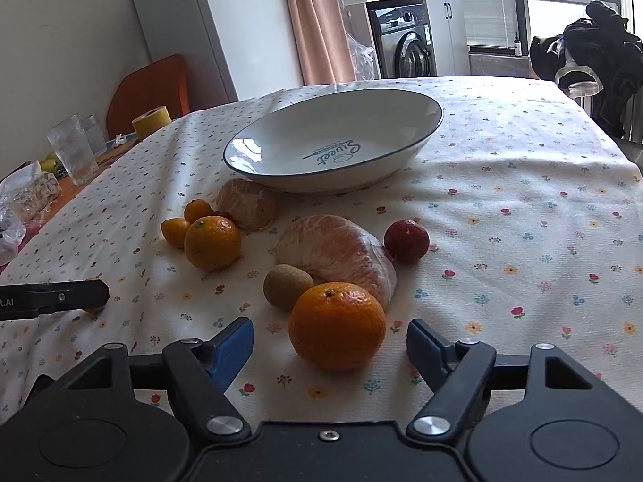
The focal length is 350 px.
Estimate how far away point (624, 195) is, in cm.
20.1
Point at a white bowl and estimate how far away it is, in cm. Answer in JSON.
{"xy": [341, 141], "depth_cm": 35.9}
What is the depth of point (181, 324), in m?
0.198
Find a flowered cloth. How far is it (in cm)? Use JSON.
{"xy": [553, 241], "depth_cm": 18.9}
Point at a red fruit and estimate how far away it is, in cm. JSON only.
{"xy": [406, 240], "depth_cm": 19.7}
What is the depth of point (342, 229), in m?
0.212
